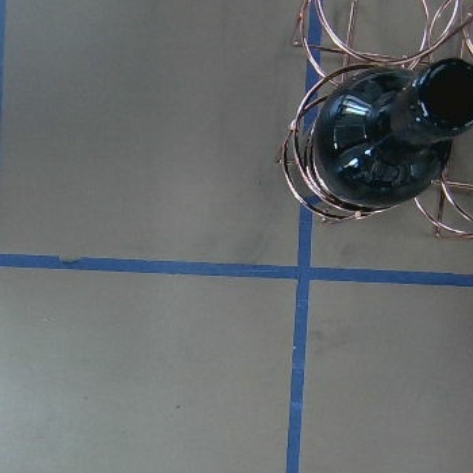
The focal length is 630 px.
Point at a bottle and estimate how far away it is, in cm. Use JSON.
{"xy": [387, 126], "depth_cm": 28.6}
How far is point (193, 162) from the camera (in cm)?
48.4
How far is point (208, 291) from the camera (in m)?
0.488
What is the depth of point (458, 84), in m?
0.229
